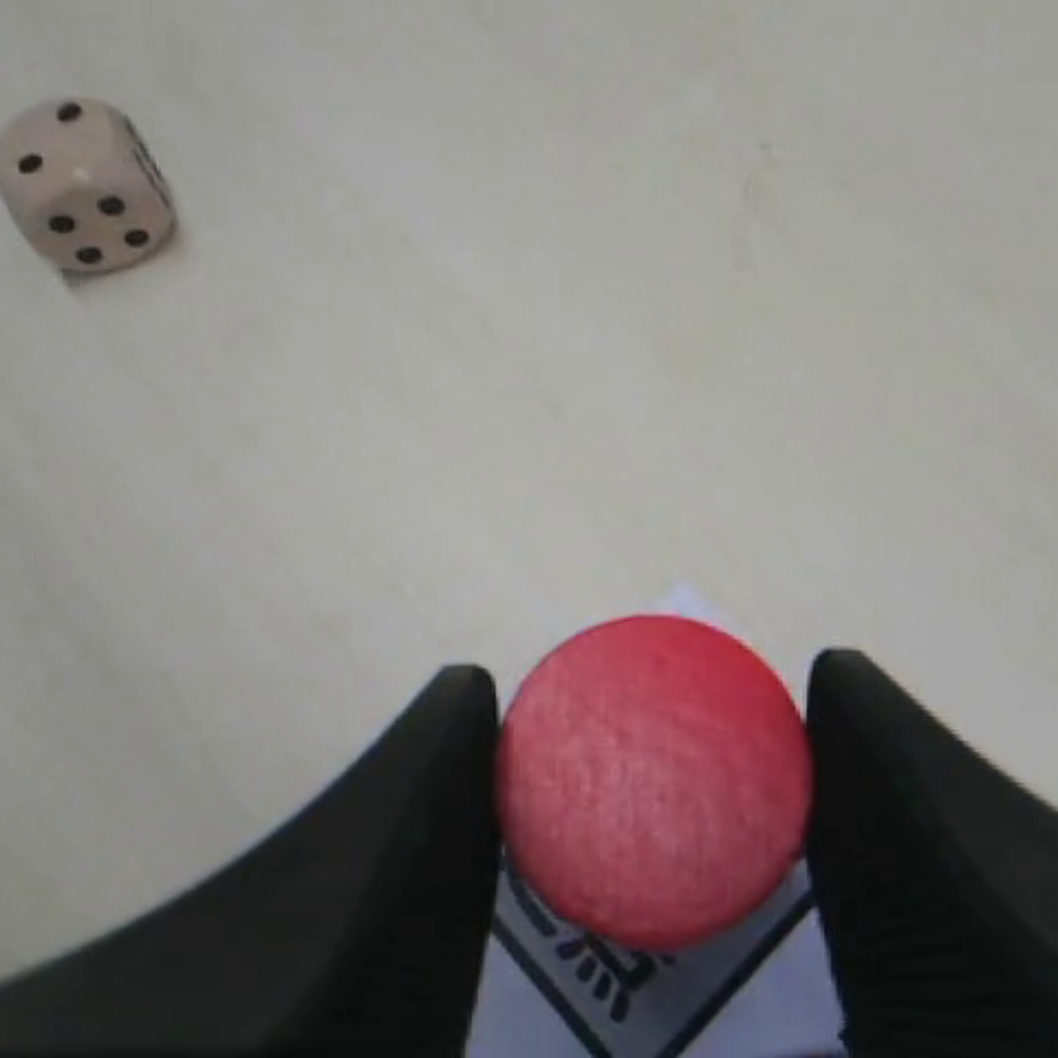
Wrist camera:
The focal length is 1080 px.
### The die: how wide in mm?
34 millimetres

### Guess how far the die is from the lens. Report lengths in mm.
248 millimetres

